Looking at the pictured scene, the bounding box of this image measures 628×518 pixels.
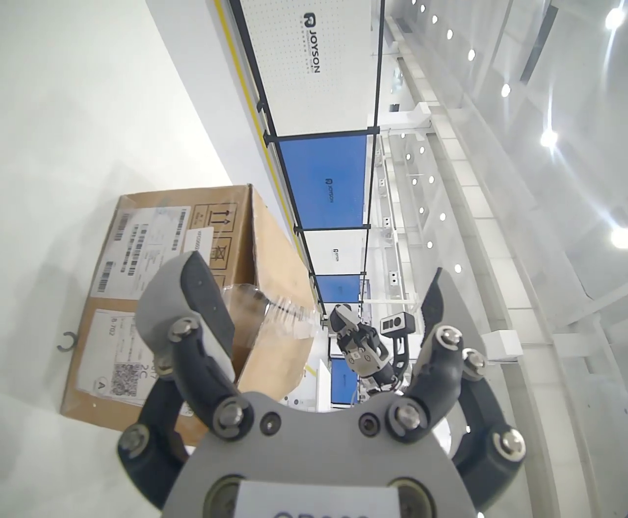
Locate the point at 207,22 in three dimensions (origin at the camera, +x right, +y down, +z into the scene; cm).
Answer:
(-71.9, -152.1, 139.1)

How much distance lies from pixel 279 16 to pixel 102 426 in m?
2.41

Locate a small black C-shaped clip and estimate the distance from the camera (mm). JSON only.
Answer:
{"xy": [69, 343], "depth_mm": 211}

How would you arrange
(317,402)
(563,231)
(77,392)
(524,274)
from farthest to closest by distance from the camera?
(524,274), (563,231), (317,402), (77,392)

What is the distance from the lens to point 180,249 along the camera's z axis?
231mm

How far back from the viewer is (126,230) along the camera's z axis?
0.817ft

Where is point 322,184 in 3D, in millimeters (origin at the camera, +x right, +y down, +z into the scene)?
(50, -931, 2887)

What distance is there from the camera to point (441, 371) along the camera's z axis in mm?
66

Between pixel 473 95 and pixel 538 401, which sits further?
pixel 473 95

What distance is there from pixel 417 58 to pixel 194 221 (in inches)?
324.18

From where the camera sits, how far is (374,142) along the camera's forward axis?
2.35m

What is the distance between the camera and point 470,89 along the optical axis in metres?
4.88

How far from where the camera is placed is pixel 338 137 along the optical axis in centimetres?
237.8

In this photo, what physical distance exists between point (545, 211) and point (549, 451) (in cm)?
401.3

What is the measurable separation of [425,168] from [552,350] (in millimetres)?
4883

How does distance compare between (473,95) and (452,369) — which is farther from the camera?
(473,95)

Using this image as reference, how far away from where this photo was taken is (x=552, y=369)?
3797mm

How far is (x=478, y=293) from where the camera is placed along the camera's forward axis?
4.72m
